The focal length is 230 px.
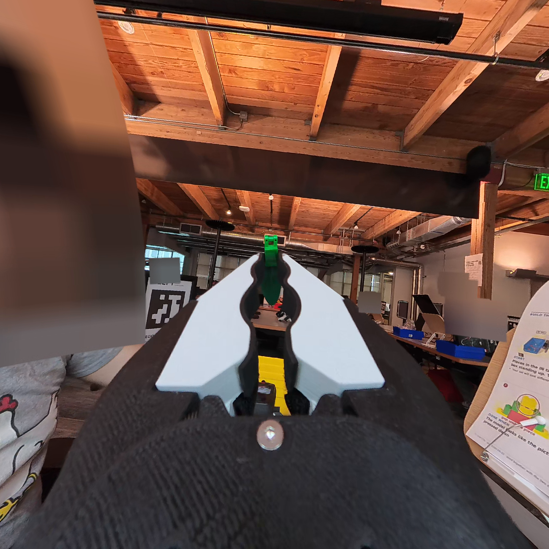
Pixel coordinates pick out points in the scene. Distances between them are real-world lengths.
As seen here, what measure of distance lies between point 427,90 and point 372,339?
3.606m

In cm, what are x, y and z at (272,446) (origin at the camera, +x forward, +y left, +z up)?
(5.2, 0.0, -3.9)

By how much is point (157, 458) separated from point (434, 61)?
3419 millimetres

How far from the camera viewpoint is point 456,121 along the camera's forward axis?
9.478 feet

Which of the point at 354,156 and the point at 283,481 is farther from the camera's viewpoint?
the point at 354,156

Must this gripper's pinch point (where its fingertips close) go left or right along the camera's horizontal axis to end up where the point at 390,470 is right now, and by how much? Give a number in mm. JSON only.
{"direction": "right", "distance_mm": 24}

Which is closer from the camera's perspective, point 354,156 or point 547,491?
point 547,491

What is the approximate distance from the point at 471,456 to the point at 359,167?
3587 millimetres

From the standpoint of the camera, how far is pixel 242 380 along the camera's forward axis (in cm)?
7.1

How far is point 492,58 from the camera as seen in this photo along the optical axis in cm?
175.7

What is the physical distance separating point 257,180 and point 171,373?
3.343 m

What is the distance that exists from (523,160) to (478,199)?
2.830 ft

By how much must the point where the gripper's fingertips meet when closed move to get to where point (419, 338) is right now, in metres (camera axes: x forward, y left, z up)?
(2.675, -1.780, -0.798)

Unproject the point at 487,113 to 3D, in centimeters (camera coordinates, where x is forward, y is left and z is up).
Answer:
(271.6, -250.7, 190.0)

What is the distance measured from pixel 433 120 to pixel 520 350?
3176mm

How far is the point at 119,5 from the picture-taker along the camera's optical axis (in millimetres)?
1713

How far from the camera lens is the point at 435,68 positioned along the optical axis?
2.307 m

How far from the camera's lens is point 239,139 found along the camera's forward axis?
124.19 inches

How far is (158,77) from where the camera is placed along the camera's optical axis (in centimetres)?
278.9

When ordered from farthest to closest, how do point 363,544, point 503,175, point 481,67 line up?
point 503,175 > point 481,67 > point 363,544

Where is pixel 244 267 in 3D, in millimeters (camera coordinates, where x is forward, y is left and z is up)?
(117, 15, 4)

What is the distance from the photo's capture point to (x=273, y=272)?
0.140 m

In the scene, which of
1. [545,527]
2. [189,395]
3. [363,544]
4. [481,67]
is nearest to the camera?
[363,544]

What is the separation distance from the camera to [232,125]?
3154mm

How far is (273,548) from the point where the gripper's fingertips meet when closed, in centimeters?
13.0

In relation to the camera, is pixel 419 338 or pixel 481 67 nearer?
pixel 481 67

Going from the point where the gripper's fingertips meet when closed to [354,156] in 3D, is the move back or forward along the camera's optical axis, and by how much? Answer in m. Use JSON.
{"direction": "forward", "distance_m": 2.988}
